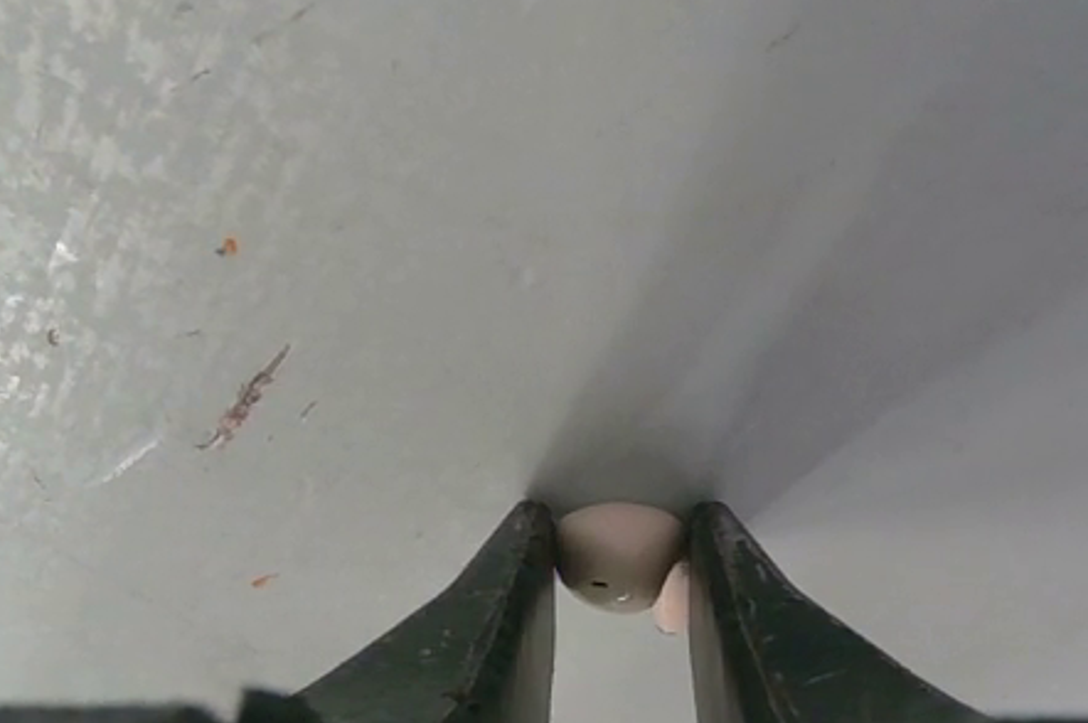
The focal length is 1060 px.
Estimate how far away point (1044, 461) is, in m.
0.140
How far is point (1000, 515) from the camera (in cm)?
14.9
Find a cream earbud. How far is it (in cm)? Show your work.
Position in the image: (619, 537)
Opposite edges: (620, 502), (620, 611)
Span in pixels = 611 - 502 = 109 px
True span ≈ 1.6 cm
Distance = focal length × true span / span in pixels = 1060 × 1.6 / 109 = 15.6 cm
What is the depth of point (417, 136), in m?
0.107
